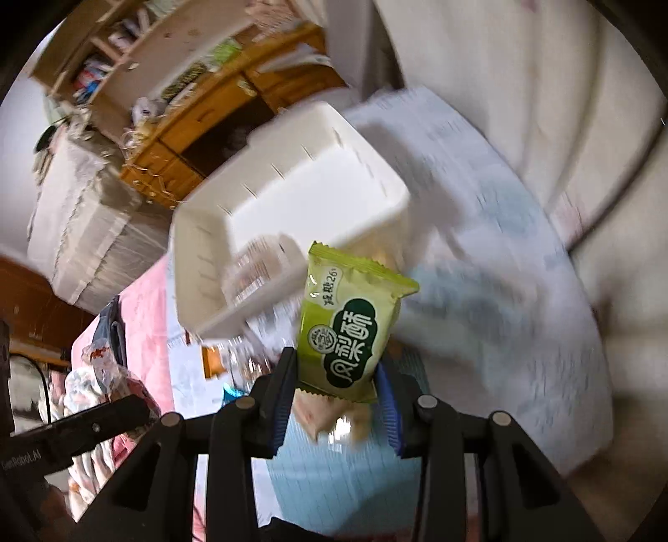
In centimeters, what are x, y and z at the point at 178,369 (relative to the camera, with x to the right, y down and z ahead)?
(-30.4, 15.9, 40.7)

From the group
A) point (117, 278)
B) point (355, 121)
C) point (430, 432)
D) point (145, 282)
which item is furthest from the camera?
point (117, 278)

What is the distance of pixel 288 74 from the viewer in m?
0.771

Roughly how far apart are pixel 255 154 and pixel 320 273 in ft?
1.122

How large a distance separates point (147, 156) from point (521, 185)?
4.594 ft

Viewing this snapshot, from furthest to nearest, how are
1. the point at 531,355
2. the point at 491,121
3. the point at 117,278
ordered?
the point at 117,278
the point at 491,121
the point at 531,355

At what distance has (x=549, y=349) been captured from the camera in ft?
0.701

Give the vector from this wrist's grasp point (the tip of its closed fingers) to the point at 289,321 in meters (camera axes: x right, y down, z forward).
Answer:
(-0.051, 0.001, 0.142)

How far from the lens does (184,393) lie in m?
0.387

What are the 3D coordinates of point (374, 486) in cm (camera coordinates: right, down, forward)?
(4.7, 24.6, 24.1)

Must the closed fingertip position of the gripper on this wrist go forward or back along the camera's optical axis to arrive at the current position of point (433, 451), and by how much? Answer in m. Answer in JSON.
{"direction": "back", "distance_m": 0.073}

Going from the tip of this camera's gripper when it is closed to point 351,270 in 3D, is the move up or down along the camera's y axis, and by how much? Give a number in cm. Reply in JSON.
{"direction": "up", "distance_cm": 4.4}

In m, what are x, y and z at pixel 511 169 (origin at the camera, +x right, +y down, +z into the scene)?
(0.257, -0.172, 0.280)

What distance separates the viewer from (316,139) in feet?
1.226

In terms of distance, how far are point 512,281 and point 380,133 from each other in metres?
0.321

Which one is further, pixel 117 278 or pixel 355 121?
pixel 117 278

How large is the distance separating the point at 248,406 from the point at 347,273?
68 millimetres

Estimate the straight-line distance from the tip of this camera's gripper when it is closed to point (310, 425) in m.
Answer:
0.161

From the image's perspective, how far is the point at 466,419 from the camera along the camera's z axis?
71 mm

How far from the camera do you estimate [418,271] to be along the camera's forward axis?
0.258 m

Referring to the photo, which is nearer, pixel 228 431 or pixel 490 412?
pixel 228 431

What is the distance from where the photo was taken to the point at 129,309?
0.768 metres

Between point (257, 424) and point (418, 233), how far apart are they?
0.295 m

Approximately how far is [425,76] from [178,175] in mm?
1227

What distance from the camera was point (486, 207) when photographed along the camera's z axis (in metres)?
0.285

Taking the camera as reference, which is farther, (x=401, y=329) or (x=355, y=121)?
(x=355, y=121)

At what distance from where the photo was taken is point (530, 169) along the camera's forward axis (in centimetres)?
22.6
